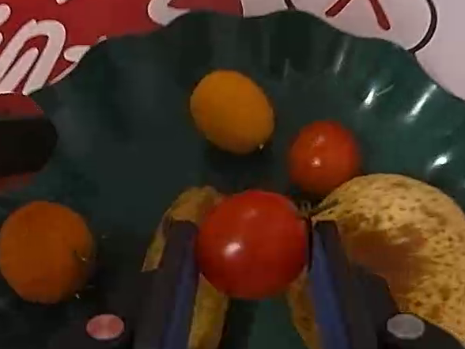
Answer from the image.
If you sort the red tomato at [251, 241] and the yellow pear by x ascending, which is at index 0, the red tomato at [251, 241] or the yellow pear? the red tomato
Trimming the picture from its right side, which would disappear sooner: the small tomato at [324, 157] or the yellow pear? the yellow pear
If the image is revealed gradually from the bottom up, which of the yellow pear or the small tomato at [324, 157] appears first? the yellow pear
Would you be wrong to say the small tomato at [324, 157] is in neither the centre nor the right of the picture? yes
